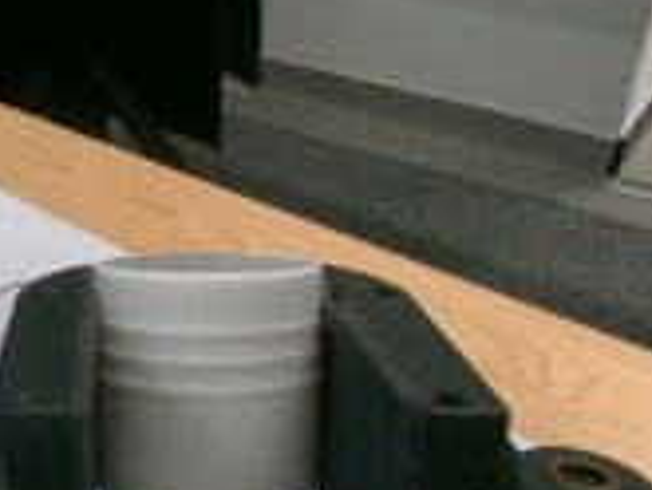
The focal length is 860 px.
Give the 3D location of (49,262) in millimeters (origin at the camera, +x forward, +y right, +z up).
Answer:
(429, -143, -9)

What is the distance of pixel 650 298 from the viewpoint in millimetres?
1481

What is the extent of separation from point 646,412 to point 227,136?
1.556 meters

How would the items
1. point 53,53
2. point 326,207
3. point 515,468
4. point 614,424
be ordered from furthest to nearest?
point 326,207, point 53,53, point 614,424, point 515,468

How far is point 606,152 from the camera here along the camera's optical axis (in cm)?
170.9

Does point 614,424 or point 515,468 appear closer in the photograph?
point 515,468

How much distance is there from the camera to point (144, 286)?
88 millimetres

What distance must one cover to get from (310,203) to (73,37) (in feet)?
1.781

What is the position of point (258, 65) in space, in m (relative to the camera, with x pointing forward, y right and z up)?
(2.004, -0.161, 0.411)

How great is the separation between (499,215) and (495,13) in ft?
1.206

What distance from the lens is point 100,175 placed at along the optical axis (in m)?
0.529

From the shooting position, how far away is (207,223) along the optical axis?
490 mm

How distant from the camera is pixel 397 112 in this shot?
6.169ft

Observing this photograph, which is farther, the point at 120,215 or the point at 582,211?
the point at 582,211

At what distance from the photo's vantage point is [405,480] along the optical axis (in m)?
0.078

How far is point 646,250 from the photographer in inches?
62.29
